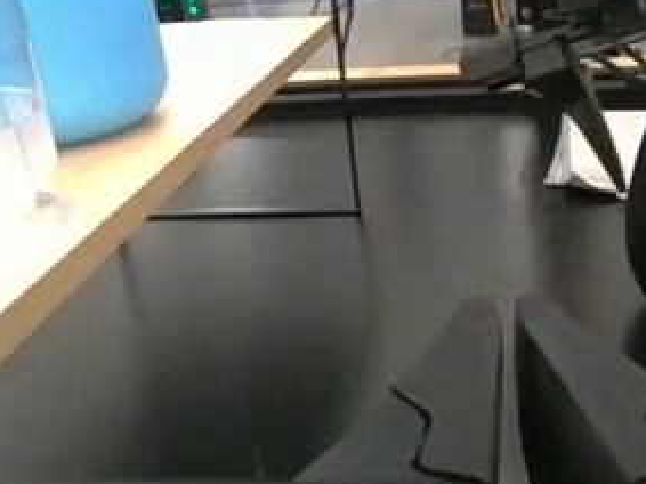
> distance from the spot at pixel x=320, y=270 to the spot at pixel x=583, y=158, in inches?
9.3 inches
> Tell me the distance between the camera and the spot at pixel x=583, y=158. Give it in inches.
22.5 inches
> Let me check the distance from the spot at pixel x=644, y=275 to the spot at pixel x=384, y=83. Give it in inches.
20.1 inches
> Distance from the spot at pixel x=268, y=30 to the spot at pixel x=42, y=128, in inches?
11.0 inches
> distance camera the spot at pixel x=644, y=275
Give it in inches.
14.6 inches
